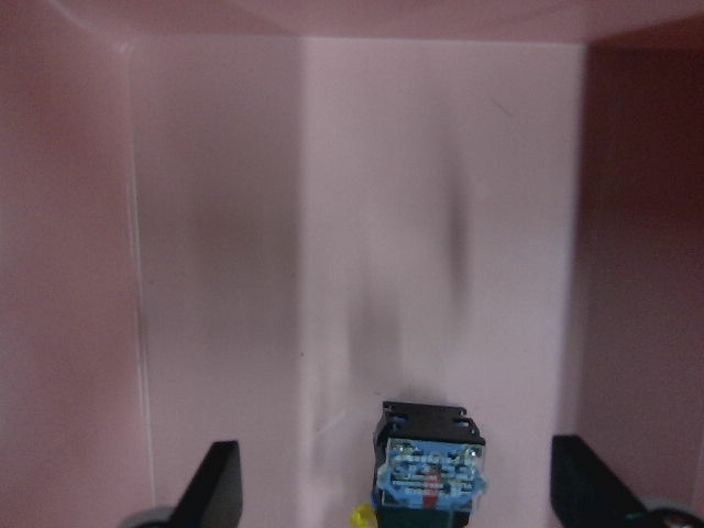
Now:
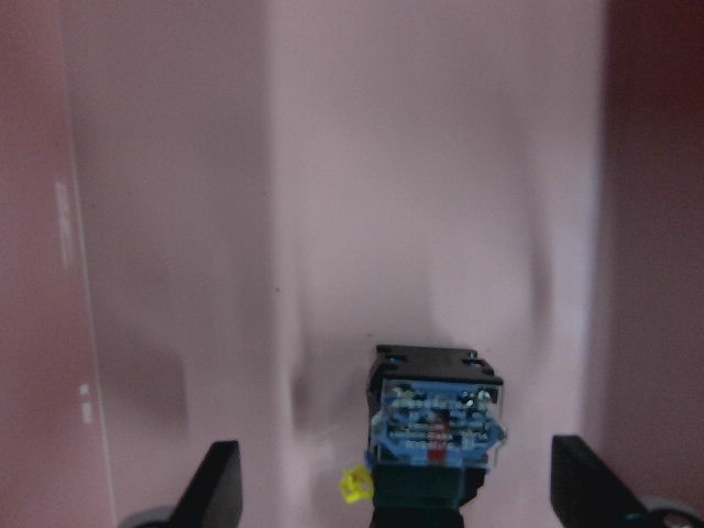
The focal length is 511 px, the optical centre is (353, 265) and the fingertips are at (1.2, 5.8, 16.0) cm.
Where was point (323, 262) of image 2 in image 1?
[341, 332]
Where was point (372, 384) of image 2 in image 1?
[379, 438]
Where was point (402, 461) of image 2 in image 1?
[402, 504]
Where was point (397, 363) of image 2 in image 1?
[400, 423]
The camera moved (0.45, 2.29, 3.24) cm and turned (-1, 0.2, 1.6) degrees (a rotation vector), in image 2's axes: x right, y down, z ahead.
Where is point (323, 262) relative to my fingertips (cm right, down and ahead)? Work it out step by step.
Match in image 1: (341, 332)
Lens distortion: small
With the camera's turn undone = (341, 332) rotated by (1, -0.2, -1.6) degrees = (341, 323)
Disparity in y = 323 - 262 = 61 px
Pixels from centre = 323 - 265 = 58 px
Depth = (focal length * move down - pixels from centre * move ahead) / disparity = (511 * 2.29 - 58 * 3.24) / 61 = (1170.19 - 187.92) / 61 = 982.27 / 61 = 16.1 cm
Right of the camera = (x - centre x) * depth / focal length = (323 - 353) * 16.1 / 511 = -0.9 cm
Down from the camera = (y - centre y) * depth / focal length = (262 - 265) * 16.1 / 511 = -0.1 cm
Offset = (right, down, depth) - fingertips = (-0.9, -0.1, 16.1) - (1.2, 5.8, 16.0) = (-2.1, -5.9, 0.1) cm
Between the fingers? no
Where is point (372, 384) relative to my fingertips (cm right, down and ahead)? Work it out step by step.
Match in image 1: (379, 438)
Lens distortion: small
With the camera's turn undone = (379, 438) rotated by (1, -0.2, -1.6) degrees = (382, 427)
Disparity in y = 427 - 384 = 43 px
Pixels from centre = 427 - 265 = 162 px
Depth = (focal length * move down - pixels from centre * move ahead) / disparity = (511 * 2.29 - 162 * 3.24) / 43 = (1170.19 - 524.88) / 43 = 645.31 / 43 = 15.0 cm
Right of the camera = (x - centre x) * depth / focal length = (372 - 353) * 15.0 / 511 = 0.6 cm
Down from the camera = (y - centre y) * depth / focal length = (384 - 265) * 15.0 / 511 = 3.5 cm
Offset = (right, down, depth) - fingertips = (0.6, 3.5, 15.0) - (1.2, 5.8, 16.0) = (-0.6, -2.3, -1.0) cm
Between the fingers? no
